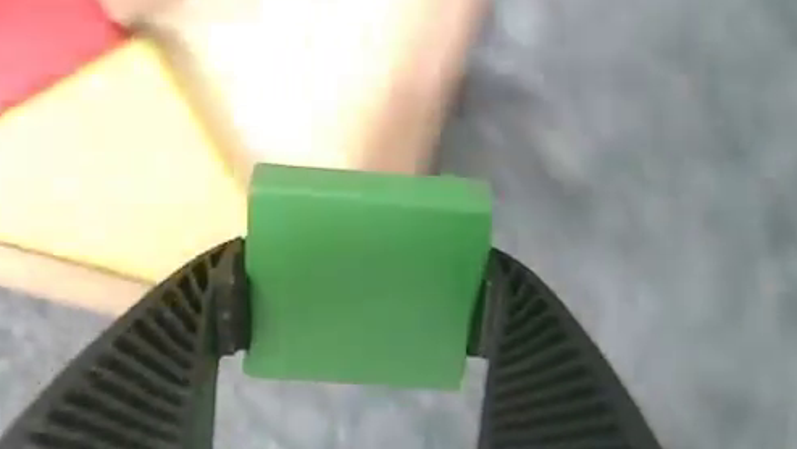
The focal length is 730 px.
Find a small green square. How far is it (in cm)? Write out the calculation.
Location: (363, 260)
Opposite edges: (248, 270), (480, 285)
Size in pixels = √((480 - 248)² + (285 - 270)²) = 232 px
Physical size ≈ 3.7 cm
Depth = focal length · physical size / size in pixels = 730 · 3.7 / 232 = 11.6 cm
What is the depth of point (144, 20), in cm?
15.1
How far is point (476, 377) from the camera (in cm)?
18.0
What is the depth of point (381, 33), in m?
0.151
